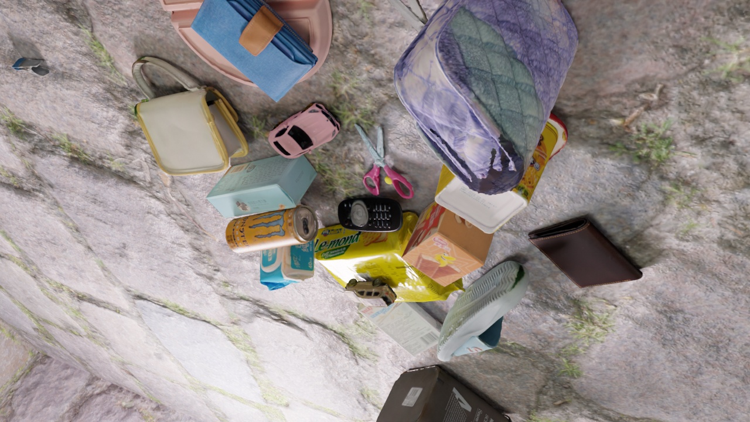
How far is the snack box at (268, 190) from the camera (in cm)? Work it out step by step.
Edges: (207, 194), (316, 176)
Physical size: about 17.0 cm
Size in pixels = sqrt((316 - 207)^2 + (194 - 176)^2) = 110 px
Focal length: about 540 px
Depth = focal length * physical size / size in pixels = 540 * 17.0 / 110 = 83.5 cm
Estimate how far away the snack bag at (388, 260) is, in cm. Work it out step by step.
Edges: (334, 278), (462, 279)
Physical size: about 20.8 cm
Size in pixels = sqrt((462 - 334)^2 + (279 - 278)^2) = 128 px
Depth = focal length * physical size / size in pixels = 540 * 20.8 / 128 = 87.8 cm
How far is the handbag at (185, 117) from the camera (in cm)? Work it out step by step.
Edges: (170, 63), (170, 175)
Physical size: about 16.4 cm
Size in pixels = 175 - 63 = 112 px
Depth = focal length * physical size / size in pixels = 540 * 16.4 / 112 = 79.1 cm
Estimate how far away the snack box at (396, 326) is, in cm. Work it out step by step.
Edges: (358, 304), (419, 354)
Physical size: about 14.7 cm
Size in pixels = sqrt((419 - 358)^2 + (354 - 304)^2) = 79 px
Depth = focal length * physical size / size in pixels = 540 * 14.7 / 79 = 100.5 cm
